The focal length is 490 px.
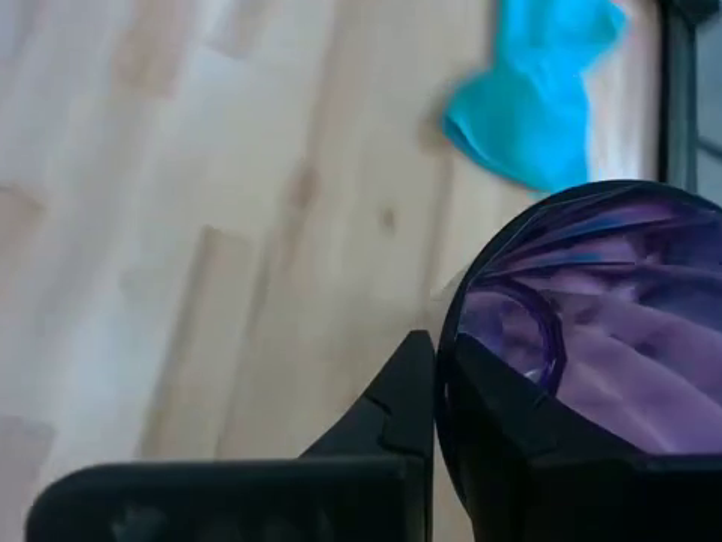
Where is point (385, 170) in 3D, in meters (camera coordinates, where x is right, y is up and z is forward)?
(0.021, 0.080, 0.391)

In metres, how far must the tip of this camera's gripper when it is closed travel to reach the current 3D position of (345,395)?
0.25

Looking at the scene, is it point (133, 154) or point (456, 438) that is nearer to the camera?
point (456, 438)

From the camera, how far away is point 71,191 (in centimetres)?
31.7

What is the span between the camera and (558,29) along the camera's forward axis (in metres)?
0.47

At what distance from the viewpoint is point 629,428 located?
0.13 m

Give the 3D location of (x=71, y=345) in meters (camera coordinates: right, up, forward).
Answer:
(-0.169, -0.044, 0.301)

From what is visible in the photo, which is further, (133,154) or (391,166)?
(391,166)

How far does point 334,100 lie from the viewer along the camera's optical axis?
389mm

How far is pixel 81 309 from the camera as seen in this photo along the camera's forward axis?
306 millimetres

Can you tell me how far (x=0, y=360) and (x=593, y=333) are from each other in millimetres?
310

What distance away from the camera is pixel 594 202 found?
0.13 meters

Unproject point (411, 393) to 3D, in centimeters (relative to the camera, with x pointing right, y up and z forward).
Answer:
(0.8, -1.9, 7.5)

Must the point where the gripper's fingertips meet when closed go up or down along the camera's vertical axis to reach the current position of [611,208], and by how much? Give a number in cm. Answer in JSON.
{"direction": "up", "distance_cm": 3.6}

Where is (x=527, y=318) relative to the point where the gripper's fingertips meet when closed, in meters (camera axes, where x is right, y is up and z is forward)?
(0.029, 0.005, 0.032)

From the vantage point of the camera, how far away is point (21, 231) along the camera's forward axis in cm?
30.5

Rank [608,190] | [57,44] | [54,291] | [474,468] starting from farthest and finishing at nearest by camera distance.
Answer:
[57,44] → [54,291] → [608,190] → [474,468]

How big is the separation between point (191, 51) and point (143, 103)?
0.05 metres

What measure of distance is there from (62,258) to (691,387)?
0.33 metres

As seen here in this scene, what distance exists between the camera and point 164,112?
0.34 m

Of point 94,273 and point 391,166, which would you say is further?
point 391,166

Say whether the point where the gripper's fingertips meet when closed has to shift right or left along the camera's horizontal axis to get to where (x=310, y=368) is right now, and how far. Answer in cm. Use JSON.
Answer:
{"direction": "left", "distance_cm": 5.4}

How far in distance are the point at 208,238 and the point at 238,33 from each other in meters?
0.16

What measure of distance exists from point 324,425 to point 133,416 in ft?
0.39

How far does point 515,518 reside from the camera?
0.06 meters

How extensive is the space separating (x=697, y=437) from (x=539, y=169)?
1.109ft

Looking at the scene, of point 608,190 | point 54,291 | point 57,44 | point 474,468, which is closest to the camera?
point 474,468
